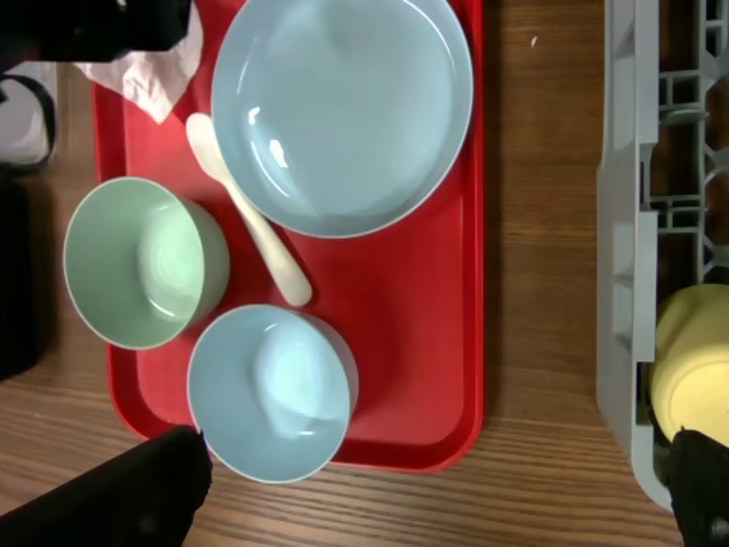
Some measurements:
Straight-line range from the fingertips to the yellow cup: sixteen centimetres.
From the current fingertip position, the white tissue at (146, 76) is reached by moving twenty-one centimetres to the left, five centimetres up and thirty-one centimetres forward.
